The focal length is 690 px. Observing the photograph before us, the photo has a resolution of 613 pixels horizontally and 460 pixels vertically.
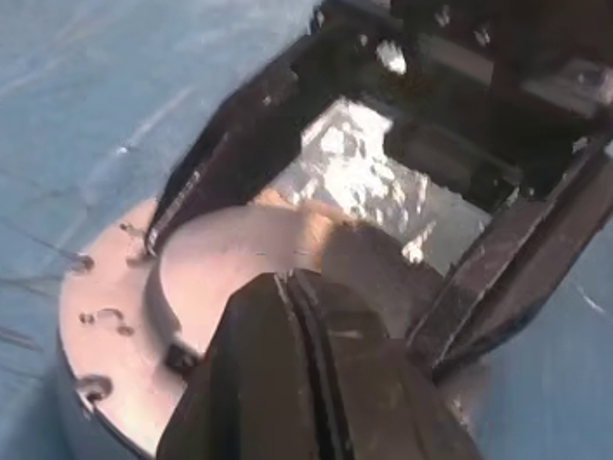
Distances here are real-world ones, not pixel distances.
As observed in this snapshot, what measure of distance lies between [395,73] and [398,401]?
120 mm

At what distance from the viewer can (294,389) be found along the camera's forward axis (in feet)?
0.231

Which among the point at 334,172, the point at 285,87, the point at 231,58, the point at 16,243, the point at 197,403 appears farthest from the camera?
the point at 231,58

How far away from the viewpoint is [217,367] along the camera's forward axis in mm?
75

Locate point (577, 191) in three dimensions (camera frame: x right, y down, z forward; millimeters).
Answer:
(53, -7, 141)

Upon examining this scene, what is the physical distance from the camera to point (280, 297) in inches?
3.34

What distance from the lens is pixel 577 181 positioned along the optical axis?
5.57 inches

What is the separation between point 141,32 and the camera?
0.328 meters

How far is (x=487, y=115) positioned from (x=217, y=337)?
0.104 meters

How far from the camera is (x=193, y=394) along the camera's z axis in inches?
2.93

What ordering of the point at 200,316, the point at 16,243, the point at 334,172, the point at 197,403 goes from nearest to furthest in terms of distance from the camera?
the point at 197,403 < the point at 200,316 < the point at 16,243 < the point at 334,172

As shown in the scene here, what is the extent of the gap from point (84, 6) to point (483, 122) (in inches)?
9.82

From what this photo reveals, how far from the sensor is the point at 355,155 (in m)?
0.278

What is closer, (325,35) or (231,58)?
(325,35)

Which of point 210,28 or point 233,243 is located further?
point 210,28

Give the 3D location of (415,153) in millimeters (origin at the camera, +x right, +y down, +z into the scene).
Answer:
(28, -19, 180)

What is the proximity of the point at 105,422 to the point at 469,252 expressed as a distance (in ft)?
0.243

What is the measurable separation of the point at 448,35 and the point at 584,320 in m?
0.129

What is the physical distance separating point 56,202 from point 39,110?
60 mm

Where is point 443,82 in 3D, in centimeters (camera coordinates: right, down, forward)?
(3.2, -3.5, 16.5)

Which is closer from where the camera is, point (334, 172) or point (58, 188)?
point (58, 188)

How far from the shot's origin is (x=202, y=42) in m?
0.331

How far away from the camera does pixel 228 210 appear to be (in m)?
0.158
